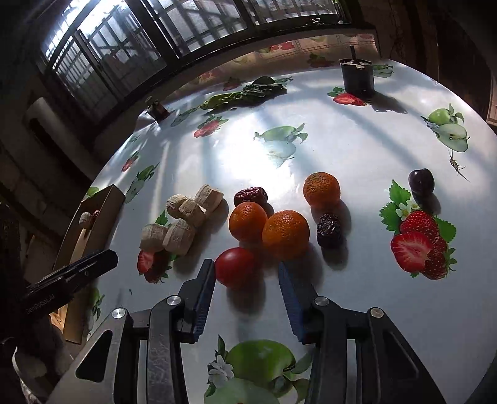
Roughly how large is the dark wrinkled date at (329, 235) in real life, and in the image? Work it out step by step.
True span ≈ 2.7 cm
Edge pixels: (329, 213), (329, 250)
Apparent span = 250 − 213 = 37 px
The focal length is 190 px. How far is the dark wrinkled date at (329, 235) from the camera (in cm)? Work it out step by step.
Distance from the camera = focal length × true span / apparent span = 190 × 2.7 / 37 = 13.9 cm
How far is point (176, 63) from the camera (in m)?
1.02
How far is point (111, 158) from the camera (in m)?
0.51
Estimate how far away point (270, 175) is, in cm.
20.1
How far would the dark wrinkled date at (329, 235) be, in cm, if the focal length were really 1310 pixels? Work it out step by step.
Distance from the camera = focal length × true span / apparent span = 1310 × 2.7 / 37 = 95.6 cm
